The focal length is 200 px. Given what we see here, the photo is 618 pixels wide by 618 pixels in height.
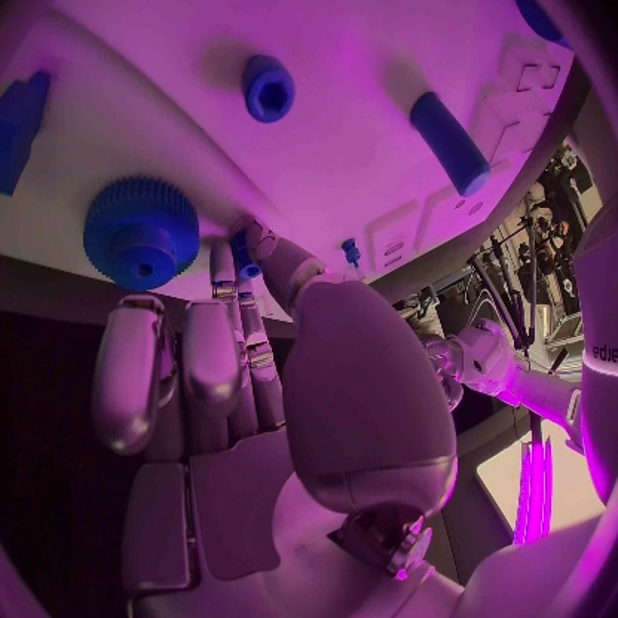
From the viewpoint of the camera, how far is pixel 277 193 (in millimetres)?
88

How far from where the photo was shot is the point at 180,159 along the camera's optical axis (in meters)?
0.06

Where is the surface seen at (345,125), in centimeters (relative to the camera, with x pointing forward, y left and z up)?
(6.9, -1.6, 6.0)

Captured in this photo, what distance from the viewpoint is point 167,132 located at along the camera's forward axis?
5.1 cm

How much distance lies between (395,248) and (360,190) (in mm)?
123

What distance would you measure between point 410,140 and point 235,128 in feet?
0.28

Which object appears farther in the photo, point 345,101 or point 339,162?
point 339,162

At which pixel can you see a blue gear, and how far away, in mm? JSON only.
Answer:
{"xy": [141, 233], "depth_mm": 64}

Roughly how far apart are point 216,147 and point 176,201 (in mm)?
26

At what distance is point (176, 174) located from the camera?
0.218 feet

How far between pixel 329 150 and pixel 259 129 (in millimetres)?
33

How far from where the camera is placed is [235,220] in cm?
10.8

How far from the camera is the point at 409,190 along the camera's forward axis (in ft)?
0.47

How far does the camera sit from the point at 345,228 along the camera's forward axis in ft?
0.52

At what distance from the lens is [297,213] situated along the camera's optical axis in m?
0.11

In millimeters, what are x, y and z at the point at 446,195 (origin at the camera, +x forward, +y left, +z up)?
(152, -129, 84)

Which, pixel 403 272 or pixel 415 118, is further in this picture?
pixel 403 272

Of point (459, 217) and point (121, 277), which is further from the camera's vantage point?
point (459, 217)
